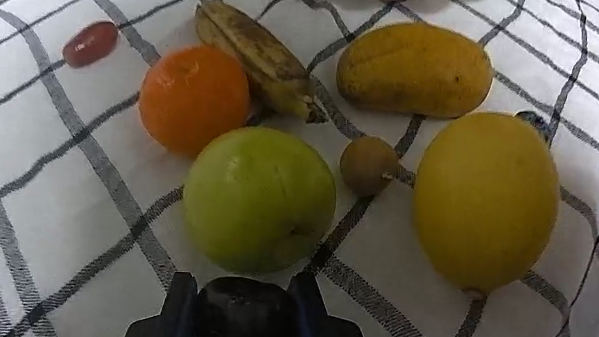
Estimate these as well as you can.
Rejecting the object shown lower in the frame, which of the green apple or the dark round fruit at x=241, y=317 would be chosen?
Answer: the green apple
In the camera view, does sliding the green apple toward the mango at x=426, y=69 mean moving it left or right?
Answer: right
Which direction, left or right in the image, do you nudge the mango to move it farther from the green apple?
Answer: right
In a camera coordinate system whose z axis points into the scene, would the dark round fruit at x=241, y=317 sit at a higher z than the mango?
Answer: no
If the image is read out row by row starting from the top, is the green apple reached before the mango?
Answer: no
